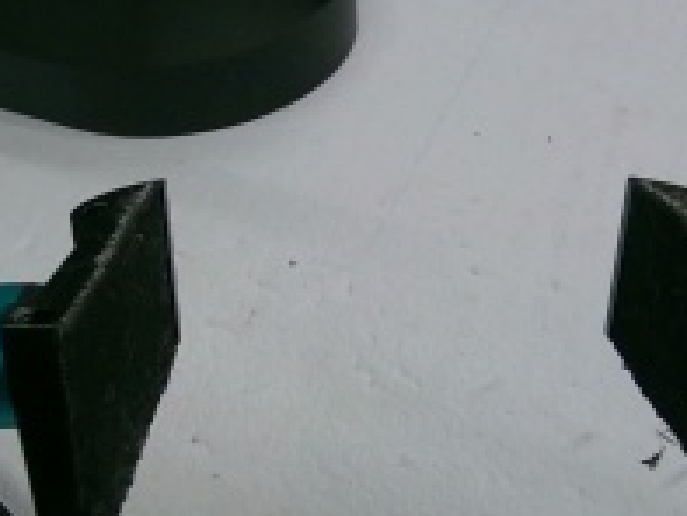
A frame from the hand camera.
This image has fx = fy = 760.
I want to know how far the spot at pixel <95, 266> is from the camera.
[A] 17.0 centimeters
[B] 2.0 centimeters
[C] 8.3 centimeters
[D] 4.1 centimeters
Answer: C
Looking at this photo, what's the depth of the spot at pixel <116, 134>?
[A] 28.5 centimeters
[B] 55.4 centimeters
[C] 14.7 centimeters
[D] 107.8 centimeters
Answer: A
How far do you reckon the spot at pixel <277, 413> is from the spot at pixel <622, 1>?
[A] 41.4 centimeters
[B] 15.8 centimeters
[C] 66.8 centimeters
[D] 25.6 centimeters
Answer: D
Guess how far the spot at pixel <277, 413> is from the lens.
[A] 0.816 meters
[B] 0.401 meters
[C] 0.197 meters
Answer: C
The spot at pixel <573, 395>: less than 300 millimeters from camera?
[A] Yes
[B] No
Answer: A
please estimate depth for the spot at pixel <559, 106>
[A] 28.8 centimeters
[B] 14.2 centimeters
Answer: A
